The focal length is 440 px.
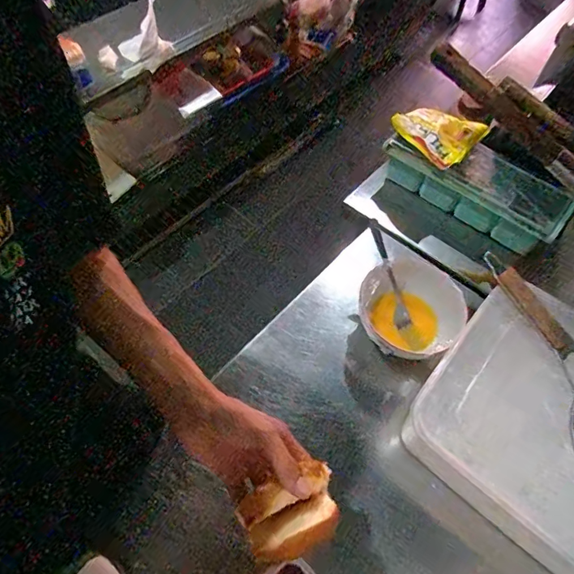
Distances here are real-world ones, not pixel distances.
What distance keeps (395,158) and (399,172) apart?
32 millimetres

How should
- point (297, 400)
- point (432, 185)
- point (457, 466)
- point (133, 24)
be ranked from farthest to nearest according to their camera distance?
point (133, 24) → point (432, 185) → point (297, 400) → point (457, 466)

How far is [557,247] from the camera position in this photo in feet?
2.172

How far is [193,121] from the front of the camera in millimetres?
1445

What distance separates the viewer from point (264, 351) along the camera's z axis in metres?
0.626

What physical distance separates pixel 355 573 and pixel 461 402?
22.6 cm

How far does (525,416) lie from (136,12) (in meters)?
1.195

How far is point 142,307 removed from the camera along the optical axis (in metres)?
0.431

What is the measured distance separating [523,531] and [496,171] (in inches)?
21.02

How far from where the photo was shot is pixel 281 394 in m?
0.610

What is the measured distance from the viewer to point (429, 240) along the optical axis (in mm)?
759

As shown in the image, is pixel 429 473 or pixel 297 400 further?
pixel 297 400

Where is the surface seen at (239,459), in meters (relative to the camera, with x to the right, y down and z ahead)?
(-0.044, 0.160, 0.404)

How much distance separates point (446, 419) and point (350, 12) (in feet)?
6.108

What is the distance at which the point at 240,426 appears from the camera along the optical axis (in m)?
0.402

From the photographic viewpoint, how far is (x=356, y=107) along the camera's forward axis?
1770 millimetres

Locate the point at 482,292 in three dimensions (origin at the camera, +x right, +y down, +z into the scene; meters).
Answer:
(0.309, 0.009, 0.693)

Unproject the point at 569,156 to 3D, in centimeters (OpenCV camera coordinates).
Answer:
(40.1, -18.5, 61.9)

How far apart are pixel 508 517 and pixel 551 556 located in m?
0.059

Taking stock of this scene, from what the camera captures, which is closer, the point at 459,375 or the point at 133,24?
the point at 459,375

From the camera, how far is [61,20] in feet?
2.680

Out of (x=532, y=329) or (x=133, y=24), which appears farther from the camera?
(x=133, y=24)

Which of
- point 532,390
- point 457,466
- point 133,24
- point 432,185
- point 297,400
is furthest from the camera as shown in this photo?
point 133,24
